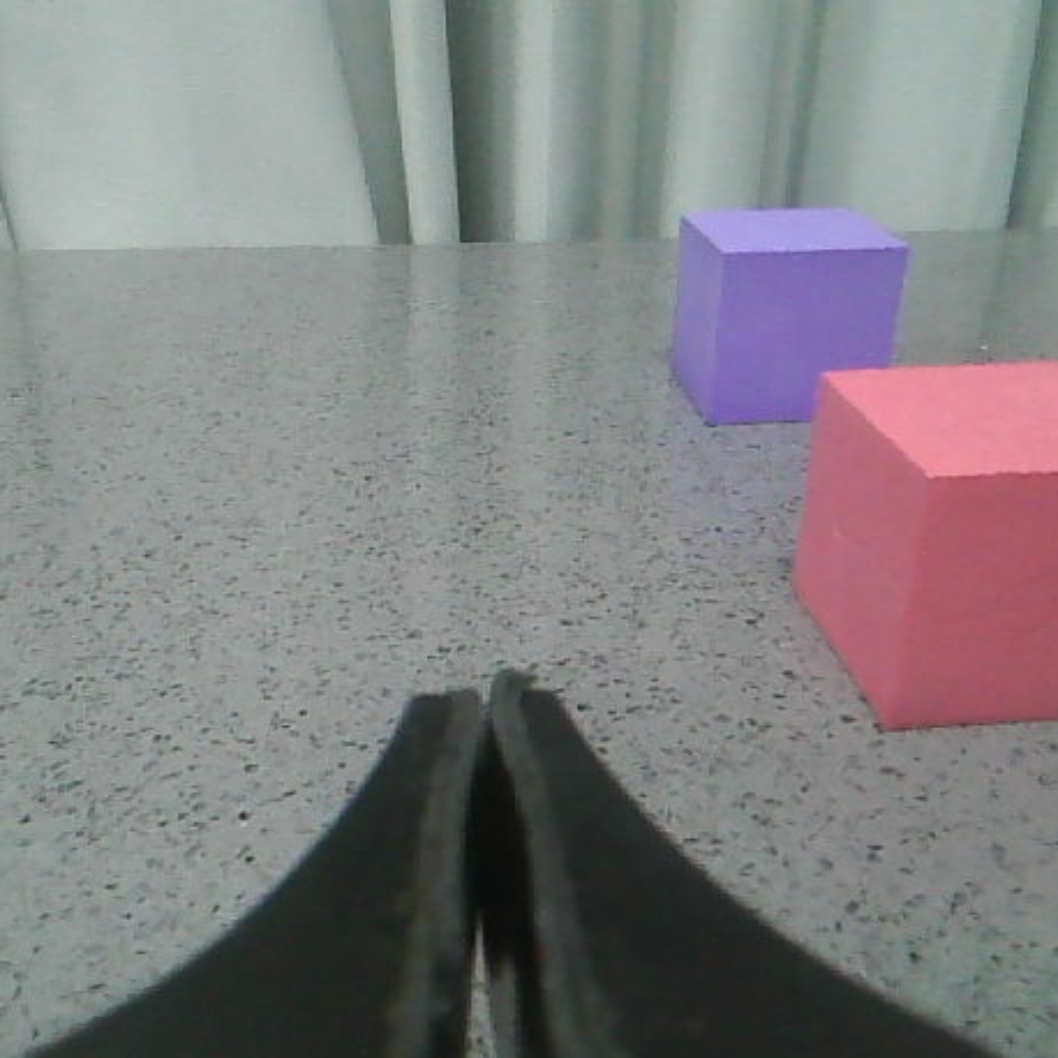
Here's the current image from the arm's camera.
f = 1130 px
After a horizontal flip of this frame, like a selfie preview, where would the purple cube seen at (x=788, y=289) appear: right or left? Left
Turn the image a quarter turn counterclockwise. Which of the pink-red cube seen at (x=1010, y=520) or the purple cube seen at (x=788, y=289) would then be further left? The purple cube
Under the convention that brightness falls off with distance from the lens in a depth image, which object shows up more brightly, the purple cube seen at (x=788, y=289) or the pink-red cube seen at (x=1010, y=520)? The pink-red cube
